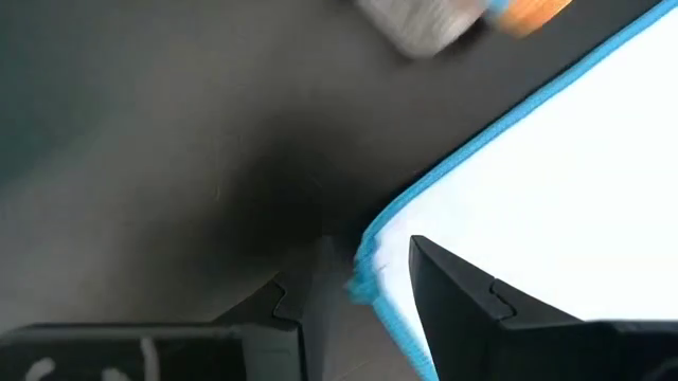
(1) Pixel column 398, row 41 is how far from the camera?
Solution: 11.1 centimeters
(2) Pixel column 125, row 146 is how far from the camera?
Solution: 10.0 centimeters
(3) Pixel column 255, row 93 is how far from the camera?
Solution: 10.5 centimeters
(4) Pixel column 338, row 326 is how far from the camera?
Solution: 12.3 centimeters
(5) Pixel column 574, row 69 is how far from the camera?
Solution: 12.7 centimeters
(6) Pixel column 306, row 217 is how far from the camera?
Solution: 11.5 centimeters
